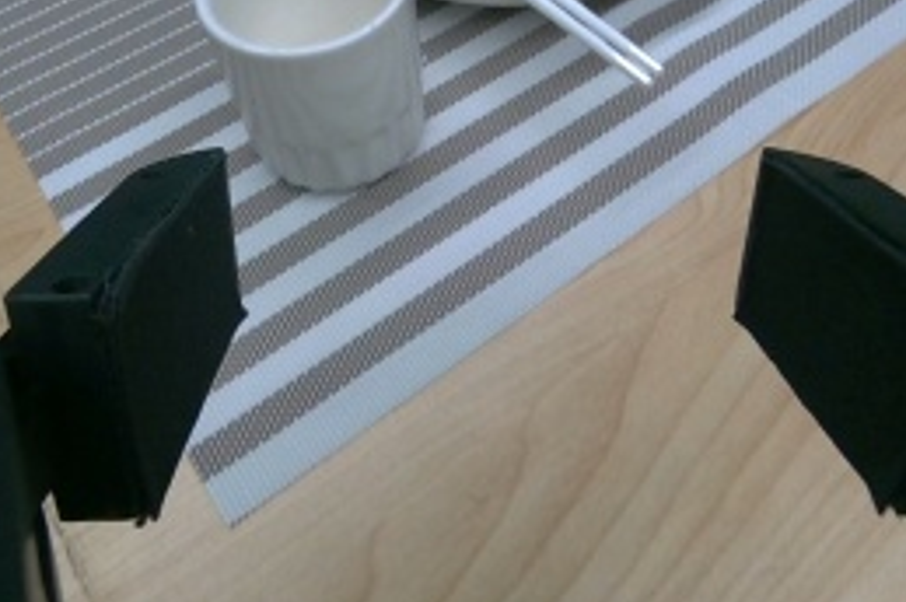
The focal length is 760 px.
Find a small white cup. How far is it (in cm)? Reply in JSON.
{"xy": [306, 15], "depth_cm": 25.7}
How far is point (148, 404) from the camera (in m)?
0.08
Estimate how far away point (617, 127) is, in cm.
27.3
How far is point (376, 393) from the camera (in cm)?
22.4
